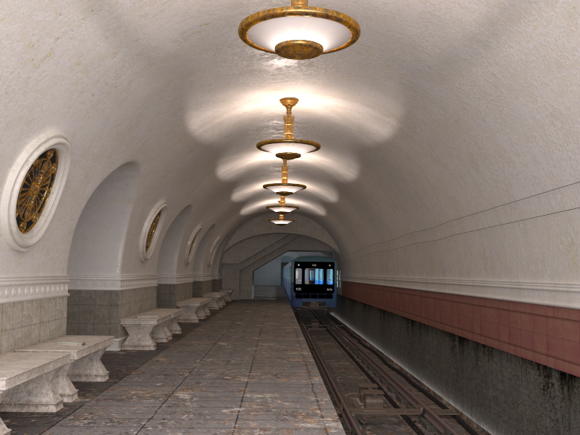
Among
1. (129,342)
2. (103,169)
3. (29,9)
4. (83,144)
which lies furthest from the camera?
(129,342)

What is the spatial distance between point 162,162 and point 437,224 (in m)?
4.92

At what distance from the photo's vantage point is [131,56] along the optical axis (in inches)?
258

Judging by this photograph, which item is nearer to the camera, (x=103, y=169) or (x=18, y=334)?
(x=18, y=334)

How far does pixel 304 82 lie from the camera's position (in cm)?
936

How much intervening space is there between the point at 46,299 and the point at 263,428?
322 cm

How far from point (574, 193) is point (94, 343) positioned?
203 inches

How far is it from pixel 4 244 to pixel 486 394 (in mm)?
7035

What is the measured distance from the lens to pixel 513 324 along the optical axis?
27.4ft

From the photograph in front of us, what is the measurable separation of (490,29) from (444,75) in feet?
4.78

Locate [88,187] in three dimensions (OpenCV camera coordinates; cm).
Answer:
(-248, -36, 806)

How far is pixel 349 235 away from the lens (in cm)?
2360

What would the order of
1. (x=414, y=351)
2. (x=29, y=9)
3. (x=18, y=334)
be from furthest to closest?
(x=414, y=351), (x=18, y=334), (x=29, y=9)

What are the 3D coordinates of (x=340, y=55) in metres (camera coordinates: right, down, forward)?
(0.62, -1.99, 8.07)

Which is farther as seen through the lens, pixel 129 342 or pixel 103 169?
pixel 129 342

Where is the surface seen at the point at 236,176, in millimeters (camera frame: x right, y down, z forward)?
(-1363, -1026, 16553)

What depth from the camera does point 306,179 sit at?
18682 millimetres

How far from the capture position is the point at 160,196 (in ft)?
39.4

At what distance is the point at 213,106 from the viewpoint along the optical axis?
32.0 feet

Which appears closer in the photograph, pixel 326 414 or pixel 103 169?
pixel 326 414

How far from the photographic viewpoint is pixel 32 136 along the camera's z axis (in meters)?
5.98

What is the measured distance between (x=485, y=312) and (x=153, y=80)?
5.65 meters

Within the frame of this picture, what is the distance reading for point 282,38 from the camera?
17.1 feet
